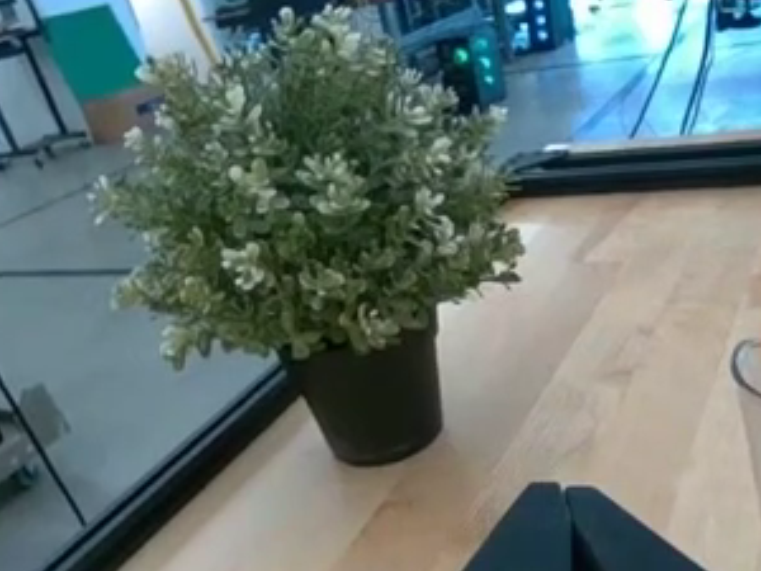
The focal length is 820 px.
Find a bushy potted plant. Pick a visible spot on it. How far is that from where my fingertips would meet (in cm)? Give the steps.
Where the fingertips would meet: pixel (572, 529), depth: about 11.0 cm
Bushy potted plant: pixel (305, 196), depth: about 34.1 cm
Forward = object depth - fingertip depth = 34.1 - 11.0 = 23.1 cm
Right of the fingertips: about -8.9 cm
Down from the fingertips: about -9.8 cm
Total distance = sqrt(forward^2 + right^2 + down^2) = sqrt(23.1^2 + (-8.9)^2 + (-9.8)^2) = 26.6 cm
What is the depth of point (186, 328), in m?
0.346
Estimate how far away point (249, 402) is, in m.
0.504
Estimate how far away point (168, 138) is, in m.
0.354
